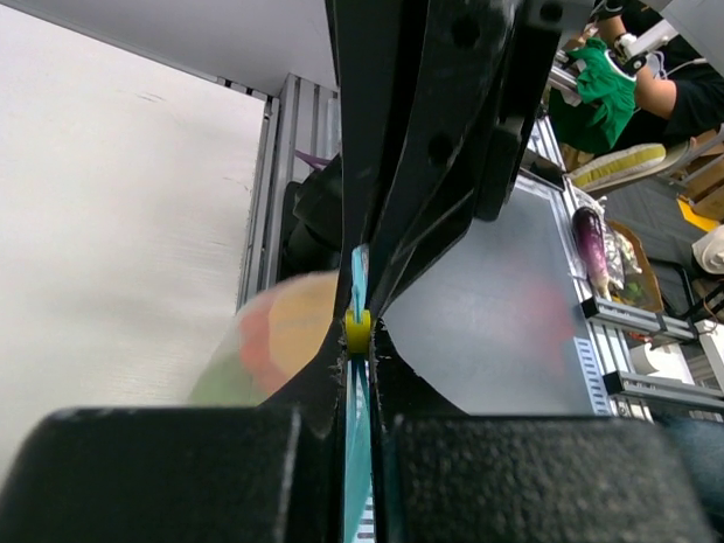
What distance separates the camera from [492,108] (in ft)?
0.498

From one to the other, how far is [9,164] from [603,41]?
138.0 centimetres

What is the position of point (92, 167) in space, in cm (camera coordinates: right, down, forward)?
(-27.3, -10.5, 46.1)

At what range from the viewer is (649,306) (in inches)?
77.83

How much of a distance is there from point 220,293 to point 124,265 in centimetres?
9.1

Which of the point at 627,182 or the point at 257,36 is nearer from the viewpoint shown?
the point at 257,36

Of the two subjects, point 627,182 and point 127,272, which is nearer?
point 127,272

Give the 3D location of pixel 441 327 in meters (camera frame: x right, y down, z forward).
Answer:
(0.100, 0.070, 0.571)

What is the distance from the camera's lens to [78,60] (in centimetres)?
51.9

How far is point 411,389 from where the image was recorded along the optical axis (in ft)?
0.292

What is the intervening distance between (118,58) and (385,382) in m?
0.610

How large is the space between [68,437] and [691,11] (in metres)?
1.034

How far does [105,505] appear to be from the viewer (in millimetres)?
31

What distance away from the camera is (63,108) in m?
0.479

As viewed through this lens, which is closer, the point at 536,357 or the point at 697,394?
the point at 536,357

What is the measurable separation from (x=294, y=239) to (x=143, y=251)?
0.489 ft

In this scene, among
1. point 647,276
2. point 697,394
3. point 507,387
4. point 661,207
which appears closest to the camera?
point 507,387

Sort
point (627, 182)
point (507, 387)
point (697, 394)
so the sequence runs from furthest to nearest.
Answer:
point (627, 182)
point (697, 394)
point (507, 387)

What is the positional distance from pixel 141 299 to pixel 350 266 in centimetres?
31.8

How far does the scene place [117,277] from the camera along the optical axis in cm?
41.7

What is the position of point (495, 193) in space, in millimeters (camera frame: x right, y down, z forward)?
(54, -32, 184)

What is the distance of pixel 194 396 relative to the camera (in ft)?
1.284

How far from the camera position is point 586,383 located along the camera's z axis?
0.645 m
